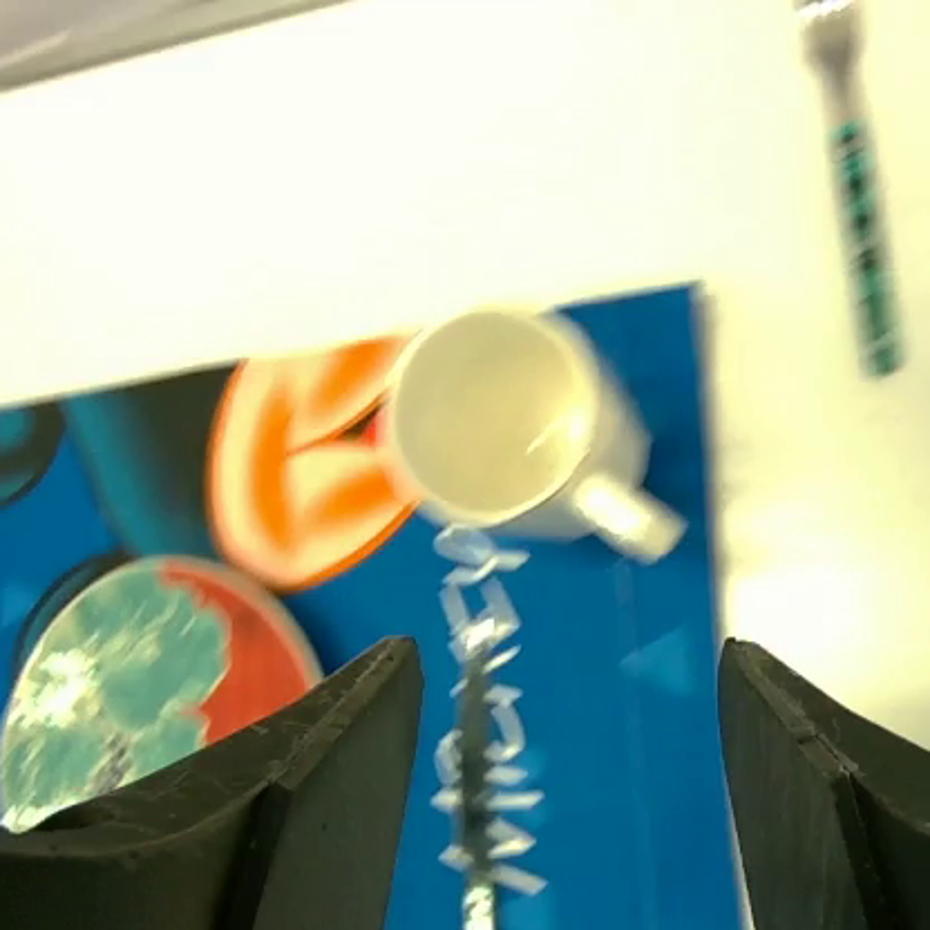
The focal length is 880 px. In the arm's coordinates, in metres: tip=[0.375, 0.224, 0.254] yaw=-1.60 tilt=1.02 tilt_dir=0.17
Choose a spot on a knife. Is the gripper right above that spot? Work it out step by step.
Knife: pixel (472, 895)
Where the gripper would land: (748, 651)
Offset right in the image ~ -0.132 m
Offset up in the image ~ -0.114 m
Image right, in the arm's axes = (cos(yaw), sin(yaw)) = (cos(-1.60), sin(-1.60)) = (-0.029, -1.000)
Image up, in the arm's axes = (-sin(yaw), cos(yaw)) = (1.000, -0.029)
Move = offset right * image right + offset up * image up = -0.132 * (-0.029, -1.000) + (-0.114) * (1.000, -0.029) = (-0.110, 0.135) m
Goal = tip + move = (0.375, 0.224) + (-0.110, 0.135) = (0.265, 0.359) m
Distance to move = sqrt((-0.110)**2 + 0.135**2) = 0.174 m
Lined up (within 0.02 m)? 0.174 >= 0.02, so no
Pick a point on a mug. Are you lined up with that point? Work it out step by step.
Mug: pixel (506, 423)
Where the gripper would land: (748, 651)
Offset right in the image ~ -0.092 m
Offset up in the image ~ 0.096 m
Image right, in the arm's axes = (cos(yaw), sin(yaw)) = (cos(-1.60), sin(-1.60)) = (-0.029, -1.000)
Image up, in the arm's axes = (-sin(yaw), cos(yaw)) = (1.000, -0.029)
Move = offset right * image right + offset up * image up = -0.092 * (-0.029, -1.000) + 0.096 * (1.000, -0.029) = (0.099, 0.089) m
Goal = tip + move = (0.375, 0.224) + (0.099, 0.089) = (0.474, 0.313) m
Distance to move = sqrt(0.099**2 + 0.089**2) = 0.133 m
Lined up (within 0.02 m)? 0.133 >= 0.02, so no
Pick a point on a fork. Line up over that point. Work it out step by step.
Fork: pixel (852, 179)
Where the gripper would land: (748, 651)
Offset right in the image ~ 0.053 m
Offset up in the image ~ 0.211 m
Image right, in the arm's axes = (cos(yaw), sin(yaw)) = (cos(-1.60), sin(-1.60)) = (-0.029, -1.000)
Image up, in the arm's axes = (-sin(yaw), cos(yaw)) = (1.000, -0.029)
Move = offset right * image right + offset up * image up = 0.053 * (-0.029, -1.000) + 0.211 * (1.000, -0.029) = (0.209, -0.059) m
Goal = tip + move = (0.375, 0.224) + (0.209, -0.059) = (0.584, 0.165) m
Distance to move = sqrt(0.209**2 + (-0.059)**2) = 0.217 m
Lined up to begin with (within 0.02 m)? 0.217 >= 0.02, so no
